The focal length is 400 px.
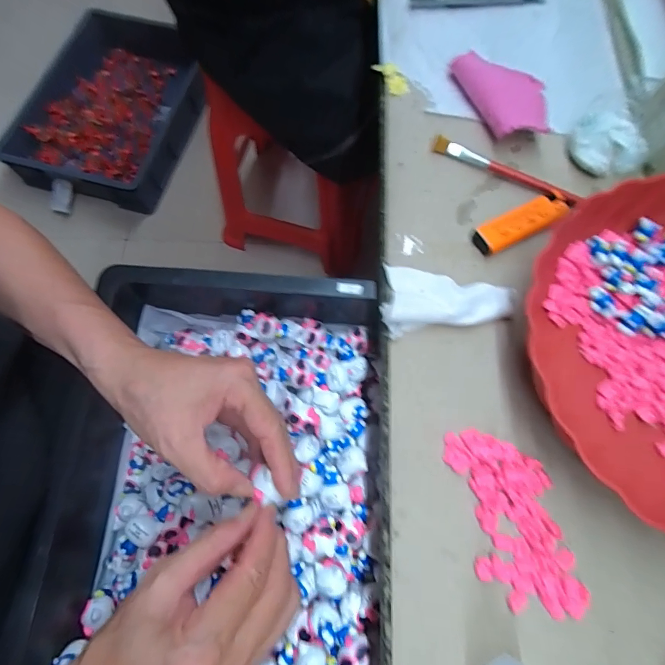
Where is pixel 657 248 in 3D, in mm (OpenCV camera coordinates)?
(235, -60, 289)

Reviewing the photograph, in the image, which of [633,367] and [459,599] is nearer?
[459,599]

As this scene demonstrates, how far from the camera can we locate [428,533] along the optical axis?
250 millimetres

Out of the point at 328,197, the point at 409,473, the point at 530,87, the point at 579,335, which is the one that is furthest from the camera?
the point at 328,197

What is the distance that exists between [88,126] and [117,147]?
8.5cm

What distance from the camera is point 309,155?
67.2cm

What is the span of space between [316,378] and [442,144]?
227mm

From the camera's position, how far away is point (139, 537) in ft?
0.985

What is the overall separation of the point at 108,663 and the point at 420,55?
1.651 feet

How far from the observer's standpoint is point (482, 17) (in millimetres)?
400

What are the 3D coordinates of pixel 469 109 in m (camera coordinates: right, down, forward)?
(0.121, -0.197, 0.354)

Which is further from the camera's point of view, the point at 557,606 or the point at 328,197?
the point at 328,197

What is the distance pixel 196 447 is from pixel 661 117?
17.06 inches

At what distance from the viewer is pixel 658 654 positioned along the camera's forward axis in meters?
0.229

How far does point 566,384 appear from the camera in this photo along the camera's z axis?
28.4 cm

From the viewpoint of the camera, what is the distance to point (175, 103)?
4.117ft

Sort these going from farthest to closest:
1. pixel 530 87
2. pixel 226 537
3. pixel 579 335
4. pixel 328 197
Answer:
1. pixel 328 197
2. pixel 530 87
3. pixel 579 335
4. pixel 226 537

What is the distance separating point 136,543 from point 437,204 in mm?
353

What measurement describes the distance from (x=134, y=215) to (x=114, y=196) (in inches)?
2.57

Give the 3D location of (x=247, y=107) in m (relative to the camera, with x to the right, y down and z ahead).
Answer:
(-0.135, -0.356, 0.635)

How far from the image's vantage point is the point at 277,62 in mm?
566

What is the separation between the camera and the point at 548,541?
0.245m

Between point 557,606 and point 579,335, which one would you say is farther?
point 579,335
